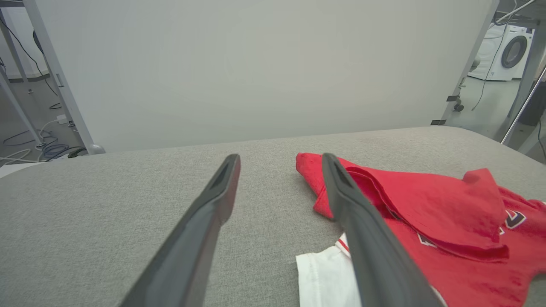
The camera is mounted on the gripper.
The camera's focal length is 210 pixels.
> Is point 303,166 nearer to the camera than point 318,231, or the other way round?
That would be point 318,231.
> Can you tell if point 503,174 is more than 20 cm away from the camera? True or false?
true
> Depth difference? point 438,98 vs. point 487,296. (in cm)
54.2 cm more distance.
> Who is nearer to the camera, point 63,262 or point 281,136?
It's point 63,262.
> Please compute the straight-line distance between point 318,231 and point 63,262. (in cm)
Somewhere around 26.7 cm.
